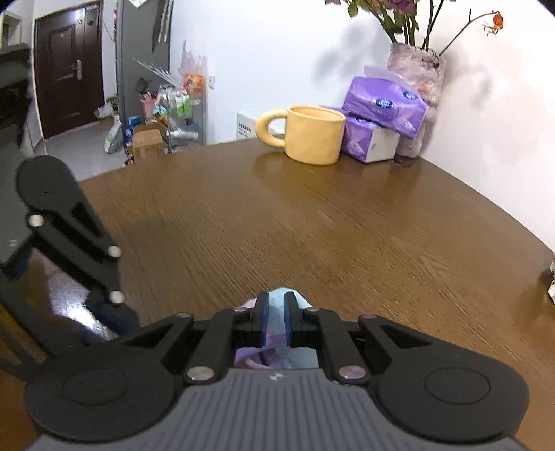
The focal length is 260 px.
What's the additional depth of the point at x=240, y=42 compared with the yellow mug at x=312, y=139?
0.637m.
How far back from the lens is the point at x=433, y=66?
0.356m.
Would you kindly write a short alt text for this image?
A black gripper over a brown table with a yellow mug, purple packages and a vase of flowers near the wall.
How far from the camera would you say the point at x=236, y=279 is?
0.208m.
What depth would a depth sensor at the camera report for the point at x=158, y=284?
0.194m.
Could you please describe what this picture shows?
Black gripper fingers are in front of a pale, crumpled cloth on a brown table, with a yellow mug, purple packages and a flower vase further back and a dark door in the background.
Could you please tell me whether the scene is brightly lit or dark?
The scene is brightly lit, with light falling on the white walls and the tabletop.
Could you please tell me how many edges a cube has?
Twelve edges
